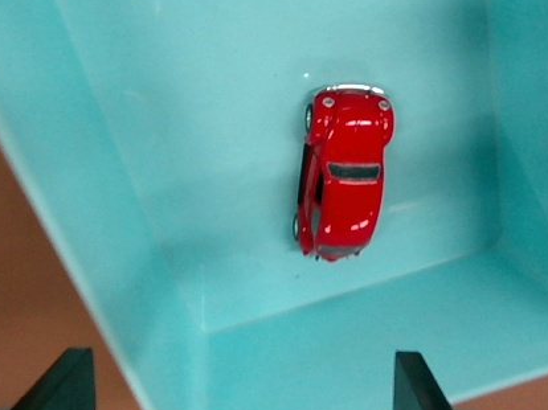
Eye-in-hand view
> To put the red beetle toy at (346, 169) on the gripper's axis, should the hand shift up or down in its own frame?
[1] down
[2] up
[2]
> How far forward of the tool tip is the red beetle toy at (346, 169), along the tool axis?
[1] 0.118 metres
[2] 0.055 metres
[1]
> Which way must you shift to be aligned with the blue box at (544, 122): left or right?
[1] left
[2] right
[2]
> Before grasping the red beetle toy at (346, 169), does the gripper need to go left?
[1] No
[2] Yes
[1]
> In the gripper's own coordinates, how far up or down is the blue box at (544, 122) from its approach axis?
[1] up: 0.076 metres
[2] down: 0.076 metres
[1]
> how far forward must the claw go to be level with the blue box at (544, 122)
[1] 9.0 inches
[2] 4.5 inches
[2]
